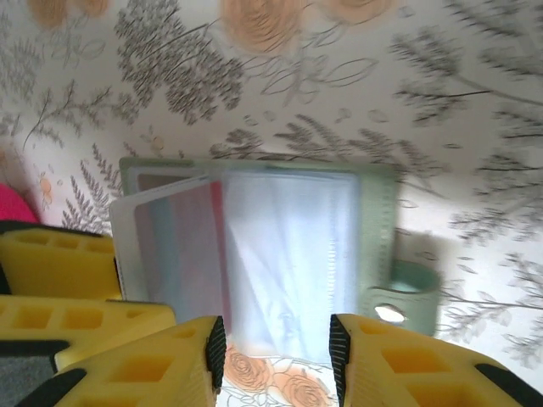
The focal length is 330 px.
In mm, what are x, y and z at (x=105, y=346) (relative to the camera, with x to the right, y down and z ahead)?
(-44, 37, 85)

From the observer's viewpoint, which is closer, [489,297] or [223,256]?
[489,297]

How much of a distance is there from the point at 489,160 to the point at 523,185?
1.4cm

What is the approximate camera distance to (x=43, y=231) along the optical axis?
0.135 m

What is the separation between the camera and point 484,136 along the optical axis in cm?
11.6

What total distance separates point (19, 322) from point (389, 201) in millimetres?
128

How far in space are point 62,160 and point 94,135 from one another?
0.143ft

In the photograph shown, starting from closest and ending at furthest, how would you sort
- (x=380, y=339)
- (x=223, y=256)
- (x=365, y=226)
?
(x=380, y=339), (x=365, y=226), (x=223, y=256)

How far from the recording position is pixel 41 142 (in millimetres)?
235

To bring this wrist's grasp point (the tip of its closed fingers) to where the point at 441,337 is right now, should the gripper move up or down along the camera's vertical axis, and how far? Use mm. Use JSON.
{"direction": "down", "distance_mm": 22}

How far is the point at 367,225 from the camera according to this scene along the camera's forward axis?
14.0 centimetres

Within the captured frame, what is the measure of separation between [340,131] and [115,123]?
0.136m

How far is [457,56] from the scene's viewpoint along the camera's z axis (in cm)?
11.3

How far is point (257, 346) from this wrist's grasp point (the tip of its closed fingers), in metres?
0.108

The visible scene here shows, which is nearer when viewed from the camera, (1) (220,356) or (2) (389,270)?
(1) (220,356)

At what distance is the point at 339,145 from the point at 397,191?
0.099 ft

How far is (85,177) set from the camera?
8.77 inches

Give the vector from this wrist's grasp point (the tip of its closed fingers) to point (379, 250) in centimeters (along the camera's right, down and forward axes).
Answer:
(4.4, -1.6, 4.7)

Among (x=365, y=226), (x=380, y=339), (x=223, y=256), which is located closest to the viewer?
(x=380, y=339)

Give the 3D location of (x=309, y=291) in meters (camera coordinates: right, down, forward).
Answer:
(0.017, 0.042, 0.157)

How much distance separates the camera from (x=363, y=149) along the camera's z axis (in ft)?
0.445

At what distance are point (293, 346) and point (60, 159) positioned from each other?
20.0 centimetres

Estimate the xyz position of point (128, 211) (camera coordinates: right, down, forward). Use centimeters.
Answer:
(-5.1, 0.3, 11.6)

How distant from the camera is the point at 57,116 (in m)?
0.220

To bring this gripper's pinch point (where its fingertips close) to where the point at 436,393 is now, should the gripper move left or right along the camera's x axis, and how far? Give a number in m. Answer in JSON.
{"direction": "right", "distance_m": 0.028}

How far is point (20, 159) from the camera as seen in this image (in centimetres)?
25.3
